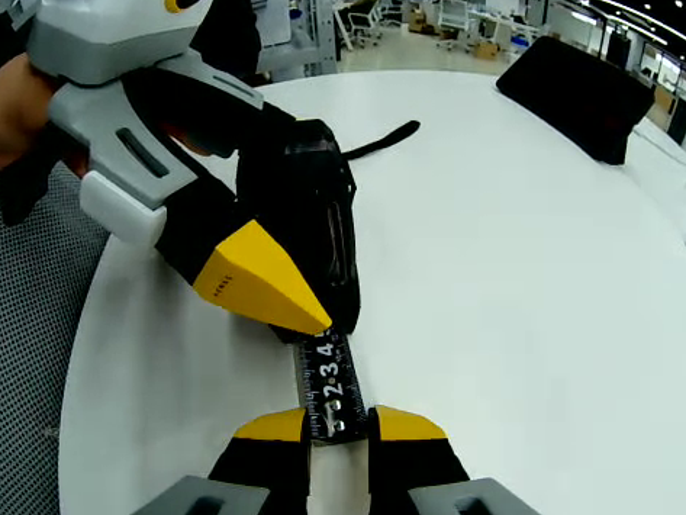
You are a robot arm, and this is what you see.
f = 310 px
The segment joining the black white-numbered blade seen at (327, 390) and the black rounded tape measure case seen at (309, 216) has a length of 68 mm.
The Euclidean distance from point (186, 438) to point (96, 385) measures 76 mm.
The camera's distance to point (390, 184) comes out to 228 mm.
The black rounded tape measure case seen at (309, 216) has a depth from the camera of 118 mm.
